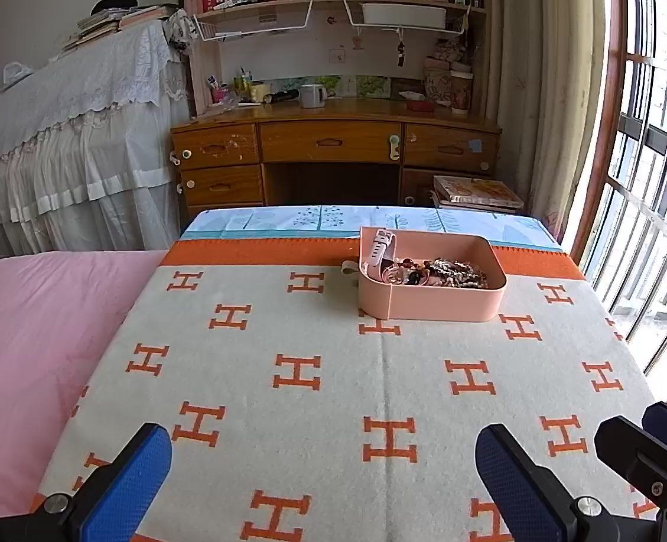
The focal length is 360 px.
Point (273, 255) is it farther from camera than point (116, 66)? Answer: no
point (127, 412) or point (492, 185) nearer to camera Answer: point (127, 412)
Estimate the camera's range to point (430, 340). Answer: 0.377 m
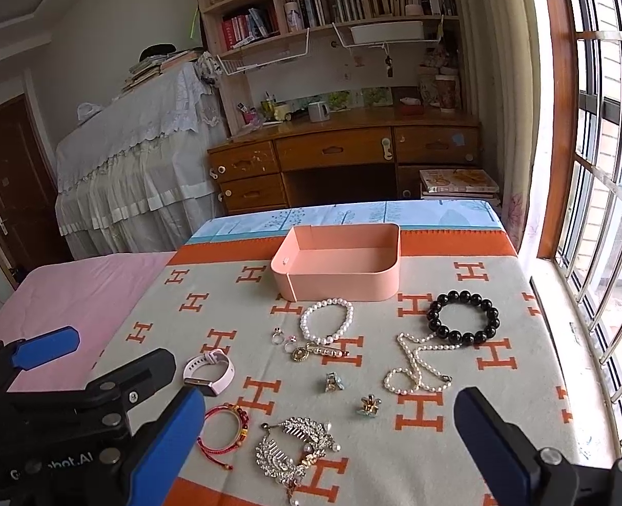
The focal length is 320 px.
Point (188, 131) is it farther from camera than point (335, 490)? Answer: yes
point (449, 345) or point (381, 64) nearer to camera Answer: point (449, 345)
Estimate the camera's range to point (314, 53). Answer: 1.470 m
